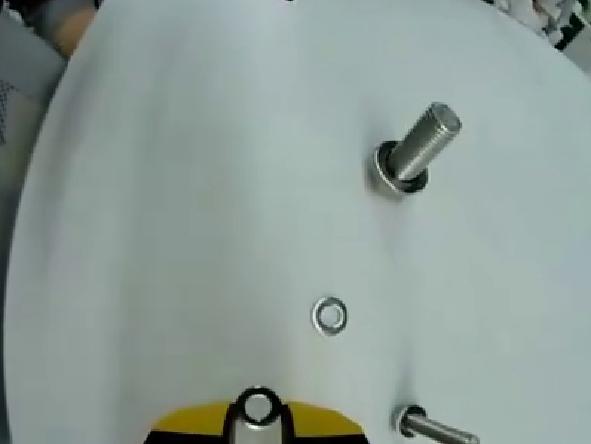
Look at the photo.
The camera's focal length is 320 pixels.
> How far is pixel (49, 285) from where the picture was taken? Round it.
0.13m.
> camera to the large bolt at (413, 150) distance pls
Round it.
0.15m.
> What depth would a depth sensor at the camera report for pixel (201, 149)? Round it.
0.18m.
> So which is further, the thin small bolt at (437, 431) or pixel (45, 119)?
Pixel (45, 119).
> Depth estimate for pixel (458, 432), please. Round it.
0.10m.
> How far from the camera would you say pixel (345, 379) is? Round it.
0.15m.
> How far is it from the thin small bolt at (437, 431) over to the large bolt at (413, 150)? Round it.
0.14m.
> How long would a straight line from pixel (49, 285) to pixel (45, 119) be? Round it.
0.13m.
